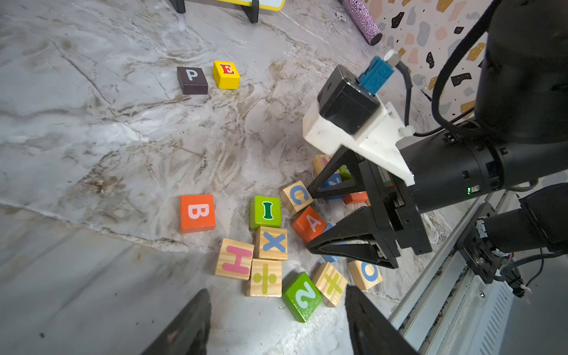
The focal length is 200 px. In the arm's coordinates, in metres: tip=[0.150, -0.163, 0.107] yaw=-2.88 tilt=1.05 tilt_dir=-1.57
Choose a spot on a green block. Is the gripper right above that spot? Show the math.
Green block: at (300, 295)
Where the gripper would land: (233, 302)
Gap right in the image ≈ 0.058 m
Gap up in the image ≈ 0.005 m
Image right, in the arm's axes = (cos(yaw), sin(yaw)) = (cos(-2.88), sin(-2.88)) = (-0.966, -0.259)
Image up, in the arm's axes = (-sin(yaw), cos(yaw)) = (0.259, -0.966)
Move = gap right × image right + gap up × image up = 0.058 × (-0.966, -0.259) + 0.005 × (0.259, -0.966) = (-0.055, -0.020) m
New position = tip + move = (0.150, -0.163) + (-0.055, -0.020) = (0.095, -0.183) m
Distance to move = √((-0.055)² + (-0.020)²) = 0.059 m
Lined up (within 0.02 m)? 0.059 ≥ 0.02, so no
